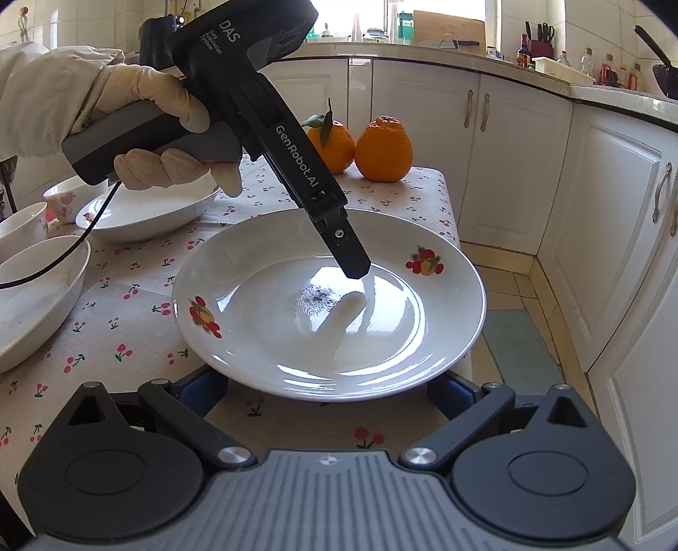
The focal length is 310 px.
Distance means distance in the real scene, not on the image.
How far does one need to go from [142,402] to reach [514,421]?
0.350 feet

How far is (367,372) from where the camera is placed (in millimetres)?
143

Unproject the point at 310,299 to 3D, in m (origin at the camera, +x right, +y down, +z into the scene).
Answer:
(-0.010, 0.005, 0.183)

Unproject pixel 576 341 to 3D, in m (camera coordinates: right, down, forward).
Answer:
(0.746, 0.152, 0.725)

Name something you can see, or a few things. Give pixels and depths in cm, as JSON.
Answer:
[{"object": "white plate", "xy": [263, 305], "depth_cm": 17.9}, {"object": "cherry-print tablecloth", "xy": [123, 296], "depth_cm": 20.9}]

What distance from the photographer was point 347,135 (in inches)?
15.91

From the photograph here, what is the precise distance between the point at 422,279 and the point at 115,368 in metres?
0.199

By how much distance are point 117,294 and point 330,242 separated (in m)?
0.175

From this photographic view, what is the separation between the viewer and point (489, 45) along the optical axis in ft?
3.305

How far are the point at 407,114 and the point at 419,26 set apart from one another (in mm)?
590

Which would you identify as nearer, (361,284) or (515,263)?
(361,284)

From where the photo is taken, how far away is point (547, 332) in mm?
913

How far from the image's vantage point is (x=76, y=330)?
0.174m

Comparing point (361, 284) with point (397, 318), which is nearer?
point (397, 318)

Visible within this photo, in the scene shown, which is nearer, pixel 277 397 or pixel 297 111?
pixel 277 397

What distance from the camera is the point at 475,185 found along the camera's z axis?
1053 millimetres

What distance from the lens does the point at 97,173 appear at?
0.154 m

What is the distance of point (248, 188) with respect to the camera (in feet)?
1.267
